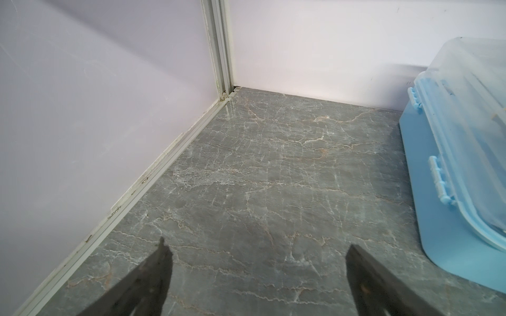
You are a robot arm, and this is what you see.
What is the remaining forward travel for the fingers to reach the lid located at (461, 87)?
14.2 centimetres along the approach axis.
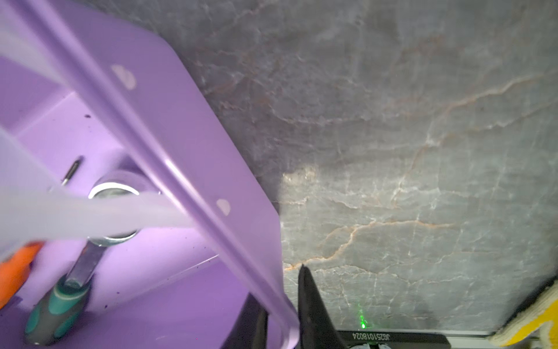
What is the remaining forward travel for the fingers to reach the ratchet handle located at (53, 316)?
2.9 centimetres along the approach axis.
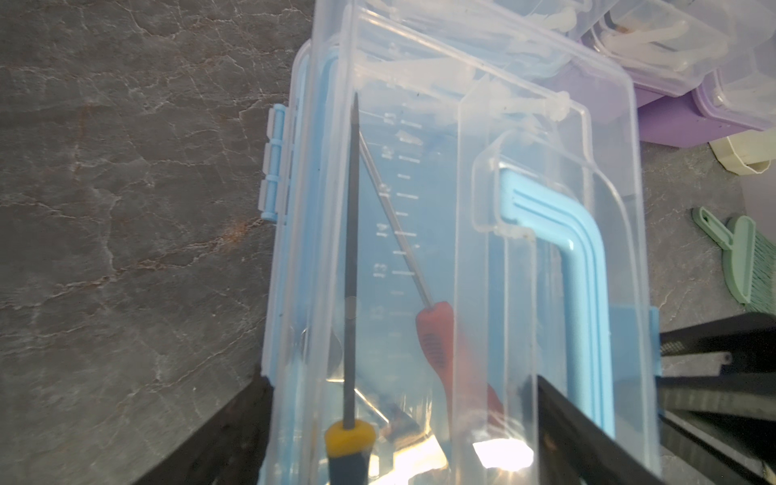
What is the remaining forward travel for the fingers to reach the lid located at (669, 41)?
17.9 centimetres along the approach axis.
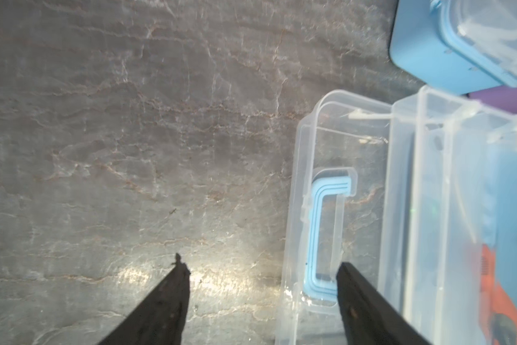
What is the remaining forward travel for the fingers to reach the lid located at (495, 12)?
17.0 centimetres along the approach axis.
